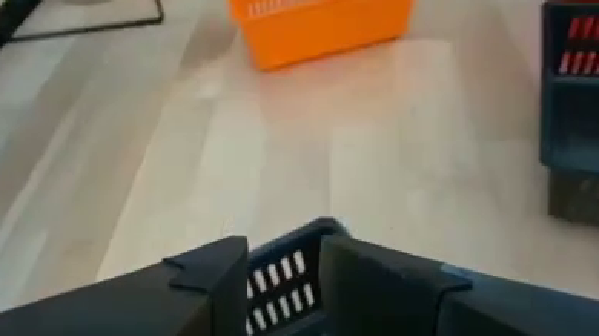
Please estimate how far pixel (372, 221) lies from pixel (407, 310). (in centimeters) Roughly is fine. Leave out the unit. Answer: 23
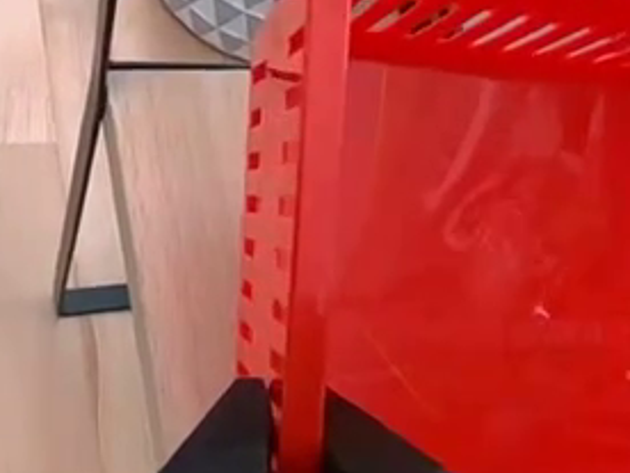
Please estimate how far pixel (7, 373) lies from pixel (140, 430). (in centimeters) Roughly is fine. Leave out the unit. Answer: 6
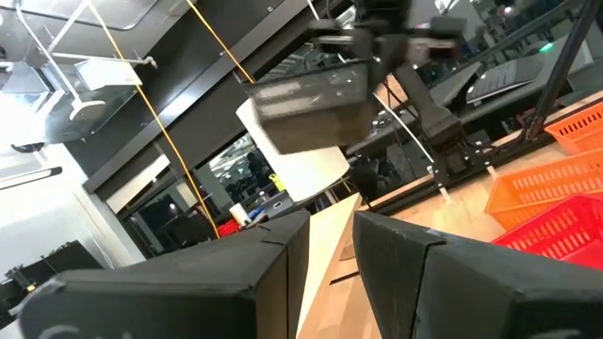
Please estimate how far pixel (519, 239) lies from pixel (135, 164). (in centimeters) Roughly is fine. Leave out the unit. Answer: 399
